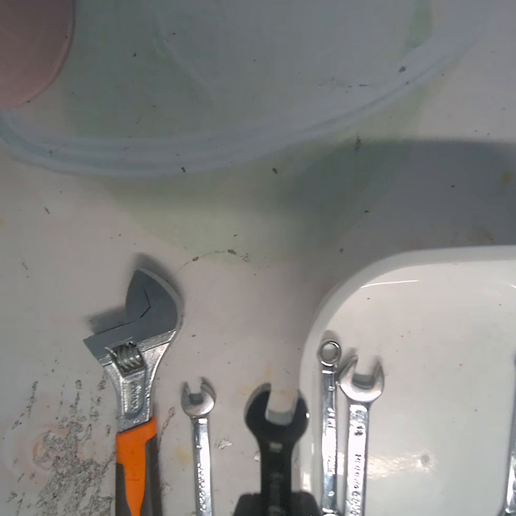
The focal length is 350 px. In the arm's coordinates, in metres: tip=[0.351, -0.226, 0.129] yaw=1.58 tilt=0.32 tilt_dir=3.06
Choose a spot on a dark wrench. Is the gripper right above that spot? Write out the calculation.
Dark wrench: at (275, 429)
Where the gripper would land: (269, 354)
Error right in the picture ≈ 0.000 m
Error up in the picture ≈ 0.019 m (as if seen from straight overhead; perspective puts the point's pixel below the landing spot)
Picture right, in the arm's axes = (cos(yaw), sin(yaw)) = (cos(1.58), sin(1.58)) = (-0.009, 1.000)
Picture up, in the arm's axes = (-sin(yaw), cos(yaw)) = (-1.000, -0.009)
Move = error right · picture right + error up · picture up = 0.000 · (-0.009, 1.000) + 0.019 · (-1.000, -0.009) = (-0.019, 0.000) m
New position = tip + move = (0.351, -0.226) + (-0.019, 0.000) = (0.332, -0.226) m
Length of the move = √((-0.019)² + 0.000²) = 0.019 m
Lined up (within 0.02 m)? 0.019 < 0.02, so yes
